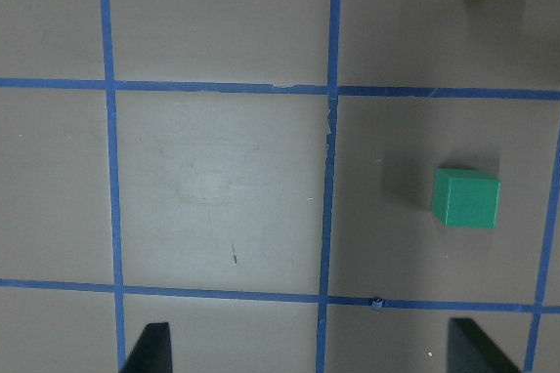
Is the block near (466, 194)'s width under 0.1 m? Yep
